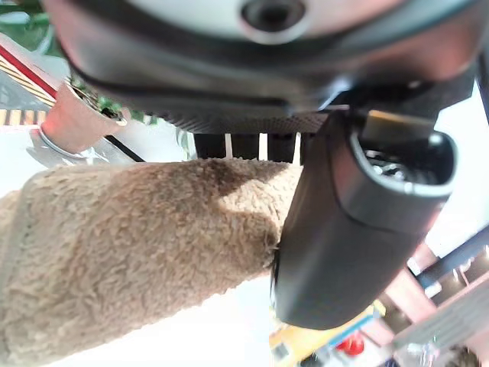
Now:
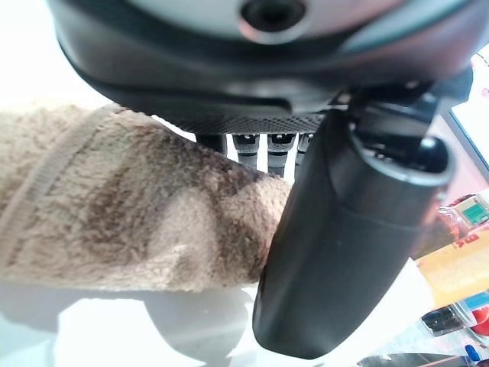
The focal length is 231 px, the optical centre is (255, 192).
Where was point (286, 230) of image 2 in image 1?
on the gripper
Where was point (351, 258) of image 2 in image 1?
on the gripper
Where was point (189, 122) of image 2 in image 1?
on the gripper
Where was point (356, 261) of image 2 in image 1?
on the gripper
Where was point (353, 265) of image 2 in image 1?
on the gripper
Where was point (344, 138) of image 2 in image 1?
on the gripper
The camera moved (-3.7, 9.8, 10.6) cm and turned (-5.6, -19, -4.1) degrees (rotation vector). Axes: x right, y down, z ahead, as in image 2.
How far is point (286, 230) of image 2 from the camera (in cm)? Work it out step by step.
Match in image 1: it moves with the camera, so can't triangulate
Depth by eye ≈ 7.1 cm
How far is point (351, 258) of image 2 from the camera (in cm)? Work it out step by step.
Match in image 1: it moves with the camera, so can't triangulate
Depth by eye ≈ 6.1 cm
